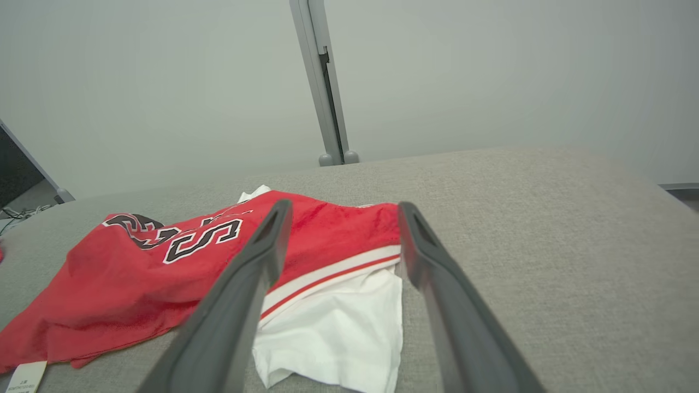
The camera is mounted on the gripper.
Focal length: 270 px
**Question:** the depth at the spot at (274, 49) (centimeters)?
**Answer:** 59.1 cm

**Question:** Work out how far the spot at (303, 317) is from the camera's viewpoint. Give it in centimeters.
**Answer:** 20.4 cm

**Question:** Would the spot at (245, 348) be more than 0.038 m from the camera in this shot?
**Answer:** Yes

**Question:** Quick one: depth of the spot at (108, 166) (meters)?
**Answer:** 0.827 m

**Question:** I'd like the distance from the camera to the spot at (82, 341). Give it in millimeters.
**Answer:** 211 mm

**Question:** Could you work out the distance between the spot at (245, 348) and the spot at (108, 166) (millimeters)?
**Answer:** 1073 mm

